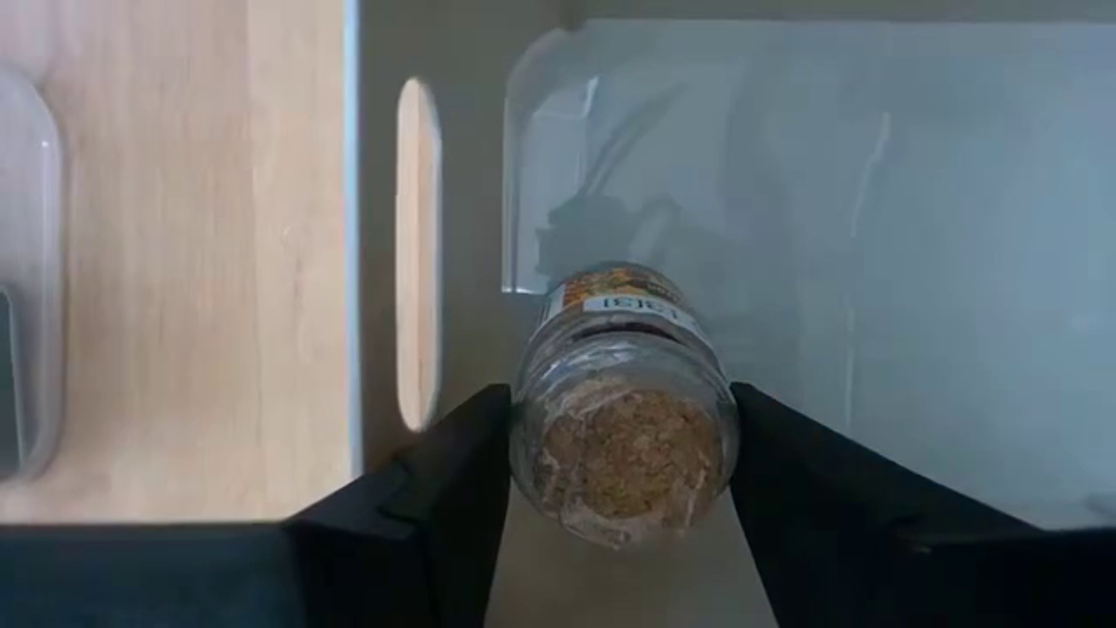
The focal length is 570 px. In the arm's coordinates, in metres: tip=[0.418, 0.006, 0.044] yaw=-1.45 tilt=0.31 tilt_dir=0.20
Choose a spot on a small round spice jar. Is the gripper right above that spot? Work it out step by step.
Small round spice jar: at (621, 428)
Going straight down, the gripper lands at: (614, 418)
Error right in the picture ≈ -0.001 m
Error up in the picture ≈ 0.004 m
Picture right, in the arm's axes = (cos(yaw), sin(yaw)) = (cos(-1.45), sin(-1.45)) = (0.121, -0.993)
Picture up, in the arm's axes = (-sin(yaw), cos(yaw)) = (0.993, 0.121)
Move = error right × picture right + error up × picture up = -0.001 × (0.121, -0.993) + 0.004 × (0.993, 0.121) = (0.004, 0.001) m
Goal = tip + move = (0.418, 0.006) + (0.004, 0.001) = (0.422, 0.007) m
Length of the move = √(0.004² + 0.001²) = 0.004 m
Lined up (within 0.02 m)? 0.004 < 0.02, so yes
